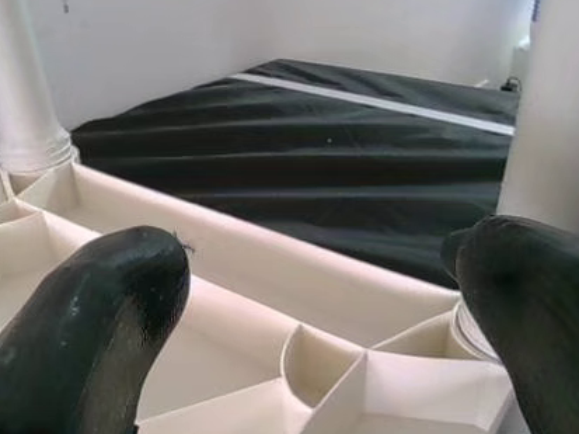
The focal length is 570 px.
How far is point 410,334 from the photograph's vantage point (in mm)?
265

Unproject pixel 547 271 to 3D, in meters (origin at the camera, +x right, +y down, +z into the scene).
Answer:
(0.035, 0.007, 0.078)

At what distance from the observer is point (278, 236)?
0.338 meters

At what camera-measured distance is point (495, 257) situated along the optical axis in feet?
0.301

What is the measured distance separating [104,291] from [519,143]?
21.4 centimetres

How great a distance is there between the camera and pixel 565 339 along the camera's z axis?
0.231 ft

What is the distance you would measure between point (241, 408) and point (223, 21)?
74.3cm

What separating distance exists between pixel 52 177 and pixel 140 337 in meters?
0.402

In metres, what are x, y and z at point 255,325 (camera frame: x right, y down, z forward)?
(-0.017, 0.056, 0.292)

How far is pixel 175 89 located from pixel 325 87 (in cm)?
22.7

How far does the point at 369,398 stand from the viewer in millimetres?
257

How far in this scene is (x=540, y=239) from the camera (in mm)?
82

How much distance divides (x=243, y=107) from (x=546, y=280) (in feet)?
2.476

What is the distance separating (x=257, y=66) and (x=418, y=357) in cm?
73.5

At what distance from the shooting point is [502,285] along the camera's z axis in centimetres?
9.0

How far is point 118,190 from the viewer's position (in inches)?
16.64

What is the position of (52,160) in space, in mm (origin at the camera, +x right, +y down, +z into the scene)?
(-189, -44, 453)

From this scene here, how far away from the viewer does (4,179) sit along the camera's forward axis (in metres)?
0.448
